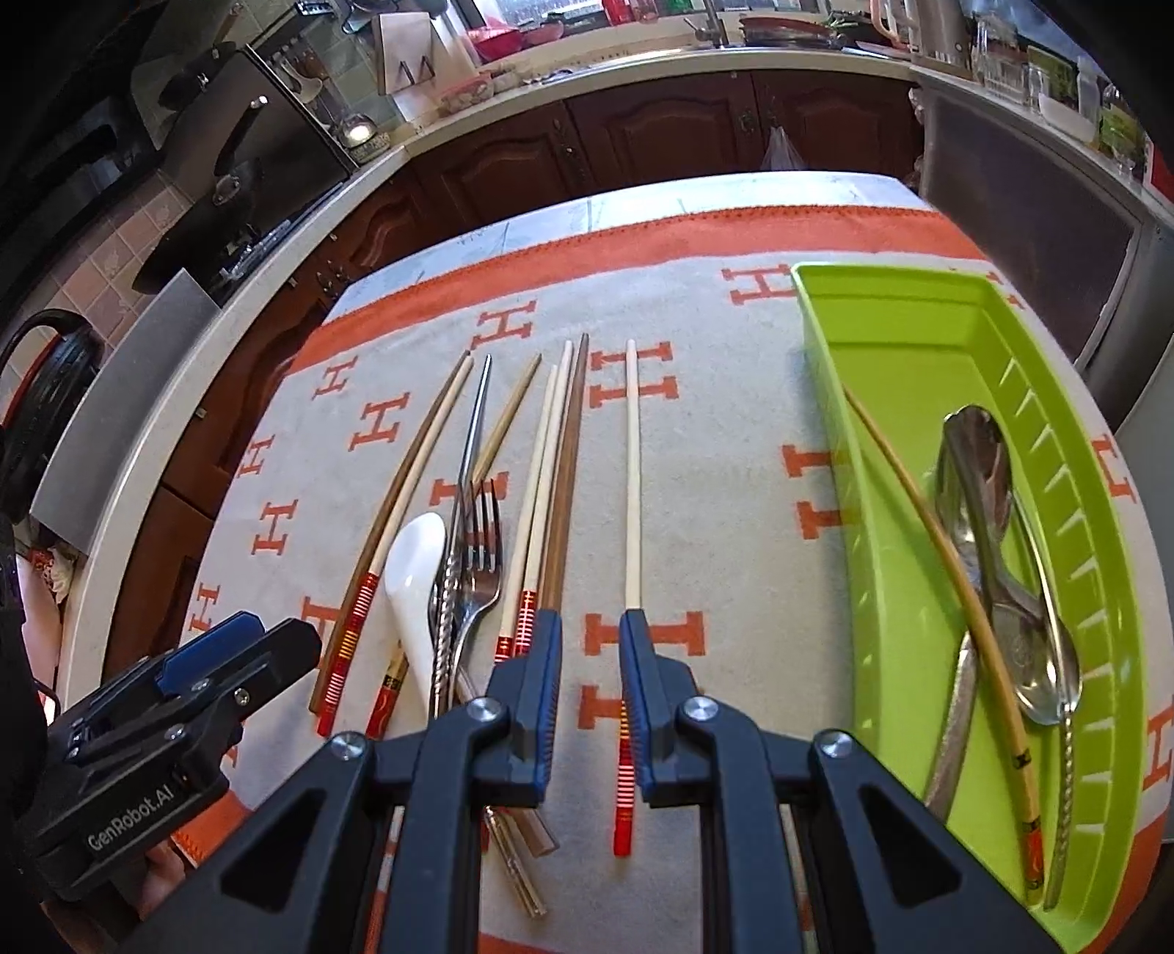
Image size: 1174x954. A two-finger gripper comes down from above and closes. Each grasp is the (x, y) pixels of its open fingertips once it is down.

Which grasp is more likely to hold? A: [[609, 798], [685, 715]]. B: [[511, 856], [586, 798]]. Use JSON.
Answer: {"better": "B", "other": "misses"}

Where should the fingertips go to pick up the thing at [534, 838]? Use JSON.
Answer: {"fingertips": [[516, 848], [581, 806]]}

